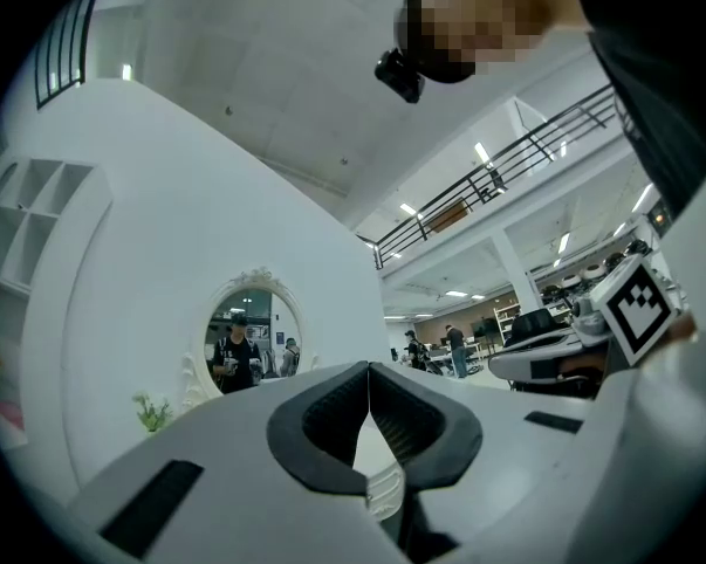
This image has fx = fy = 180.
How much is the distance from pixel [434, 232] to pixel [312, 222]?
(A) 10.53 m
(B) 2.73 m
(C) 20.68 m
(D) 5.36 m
B
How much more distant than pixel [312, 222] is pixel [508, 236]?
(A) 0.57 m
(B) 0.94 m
B
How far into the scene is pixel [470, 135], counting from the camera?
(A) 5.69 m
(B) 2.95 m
B
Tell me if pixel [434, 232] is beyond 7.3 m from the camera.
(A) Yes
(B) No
B
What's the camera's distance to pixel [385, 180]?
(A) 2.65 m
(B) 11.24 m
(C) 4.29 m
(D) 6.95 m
C
